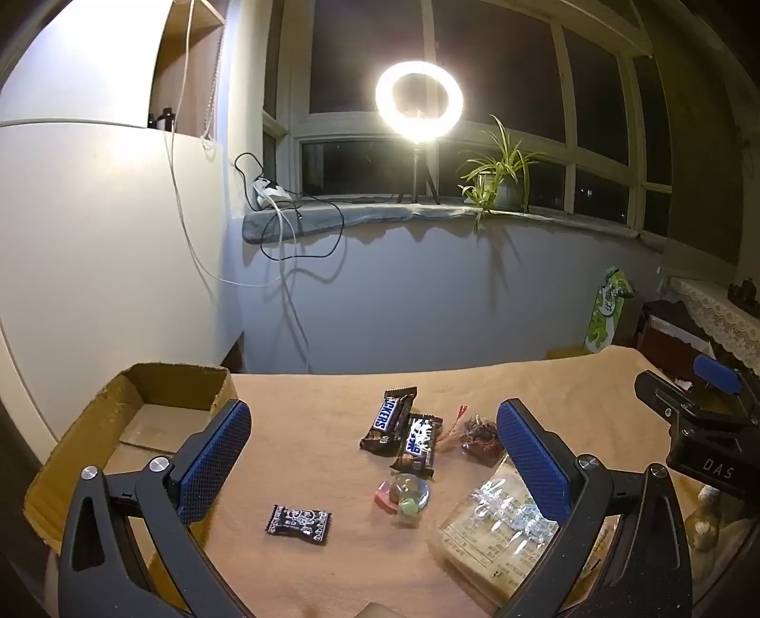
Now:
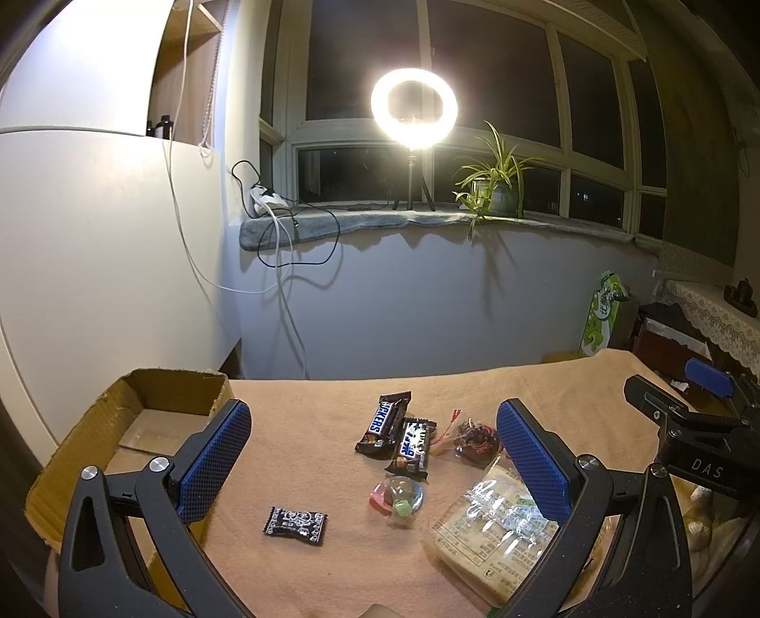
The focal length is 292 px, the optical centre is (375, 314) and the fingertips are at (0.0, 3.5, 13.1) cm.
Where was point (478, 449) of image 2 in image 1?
[485, 447]
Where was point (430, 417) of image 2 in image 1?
[436, 413]
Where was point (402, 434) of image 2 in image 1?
[408, 430]
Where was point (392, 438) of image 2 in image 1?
[398, 434]
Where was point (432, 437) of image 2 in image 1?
[438, 434]
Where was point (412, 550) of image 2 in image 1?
[416, 549]
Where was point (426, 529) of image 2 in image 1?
[432, 529]
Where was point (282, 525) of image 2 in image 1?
[285, 523]
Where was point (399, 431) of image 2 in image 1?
[405, 427]
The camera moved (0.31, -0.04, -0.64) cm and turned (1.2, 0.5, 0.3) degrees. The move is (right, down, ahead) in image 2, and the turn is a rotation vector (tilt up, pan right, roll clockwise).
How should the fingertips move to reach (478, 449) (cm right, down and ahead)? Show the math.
Match in image 1: (485, 447)
Lens distortion: too large to triangulate
Depth: about 23.9 cm
Right of the camera: about 9.5 cm
Down from the camera: about 12.6 cm
From the fingertips = (right, down, depth) - fingertips = (9.5, 12.6, 23.9) - (0.0, 3.5, 13.1) = (9.5, 9.1, 10.8) cm
Would the fingertips close on that exact spot? no
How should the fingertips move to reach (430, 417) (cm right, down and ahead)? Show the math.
Match in image 1: (436, 413)
Lens distortion: small
Without the rotation = (436, 413) rotated by (-1.2, -0.5, -0.3) degrees = (434, 419)
Parallax in x = 434 - 430 = 4 px, too small to triangulate
Depth: about 31.4 cm
Right of the camera: about 6.2 cm
Down from the camera: about 11.7 cm
From the fingertips = (right, down, depth) - fingertips = (6.2, 11.7, 31.4) - (0.0, 3.5, 13.1) = (6.2, 8.2, 18.3) cm
Would the fingertips close on that exact spot? no
